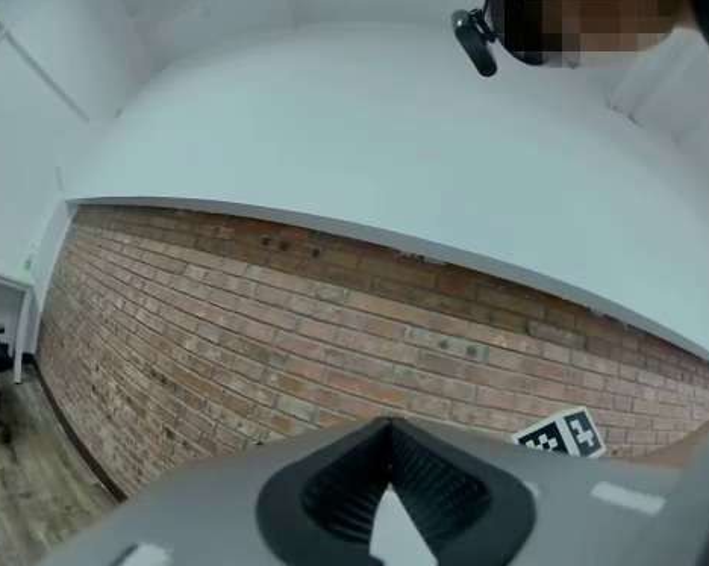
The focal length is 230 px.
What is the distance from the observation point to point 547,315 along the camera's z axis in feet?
1.771

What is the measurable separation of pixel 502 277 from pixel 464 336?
0.655 feet

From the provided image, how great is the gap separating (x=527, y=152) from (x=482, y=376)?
2.398 ft

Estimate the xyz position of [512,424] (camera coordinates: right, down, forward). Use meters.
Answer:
(0.431, 0.389, 0.465)

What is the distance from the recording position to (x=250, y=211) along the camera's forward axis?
697 mm

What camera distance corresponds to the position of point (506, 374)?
0.514 m

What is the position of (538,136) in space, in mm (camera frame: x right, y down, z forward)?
(621, -548, 594)

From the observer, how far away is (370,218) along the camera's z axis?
1.865ft

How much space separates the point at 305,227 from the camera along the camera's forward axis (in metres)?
0.702

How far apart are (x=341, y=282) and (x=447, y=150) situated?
1.665 ft

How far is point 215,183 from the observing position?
2.328 ft

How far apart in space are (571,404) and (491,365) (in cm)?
31.3

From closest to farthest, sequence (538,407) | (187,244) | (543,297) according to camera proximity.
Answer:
(538,407), (543,297), (187,244)

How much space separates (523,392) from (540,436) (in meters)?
0.457

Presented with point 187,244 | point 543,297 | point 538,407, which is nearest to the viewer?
point 538,407

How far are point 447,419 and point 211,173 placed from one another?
1.088 m

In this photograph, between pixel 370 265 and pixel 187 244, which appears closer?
pixel 370 265

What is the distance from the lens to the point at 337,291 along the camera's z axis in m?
0.670

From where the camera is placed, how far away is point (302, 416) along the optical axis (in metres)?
0.571

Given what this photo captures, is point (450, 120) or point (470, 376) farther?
point (450, 120)

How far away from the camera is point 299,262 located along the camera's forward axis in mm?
719

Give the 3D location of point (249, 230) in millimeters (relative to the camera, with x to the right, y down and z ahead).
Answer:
(-372, -188, 792)

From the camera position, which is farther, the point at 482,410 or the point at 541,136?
the point at 541,136
